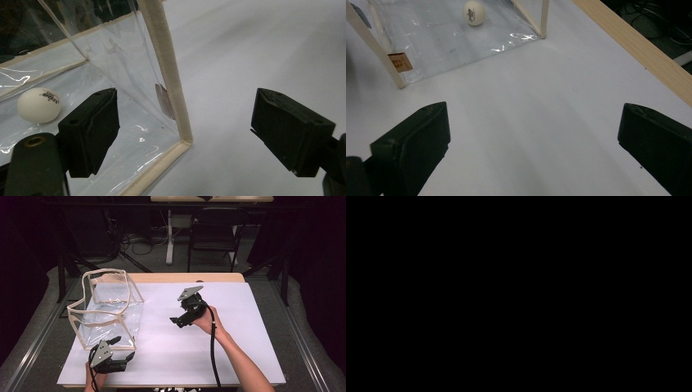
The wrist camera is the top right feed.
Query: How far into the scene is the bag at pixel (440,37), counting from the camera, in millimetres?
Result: ~302 millimetres
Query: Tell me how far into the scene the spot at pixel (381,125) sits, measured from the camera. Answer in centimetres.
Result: ~21.9 centimetres
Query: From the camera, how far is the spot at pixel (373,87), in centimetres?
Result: ~24.6 centimetres
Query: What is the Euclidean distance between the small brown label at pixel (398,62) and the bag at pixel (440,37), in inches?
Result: ~4.2 inches
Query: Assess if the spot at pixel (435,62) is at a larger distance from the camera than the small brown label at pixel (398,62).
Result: Yes
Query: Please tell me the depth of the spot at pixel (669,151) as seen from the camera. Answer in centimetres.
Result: ~6.6 centimetres
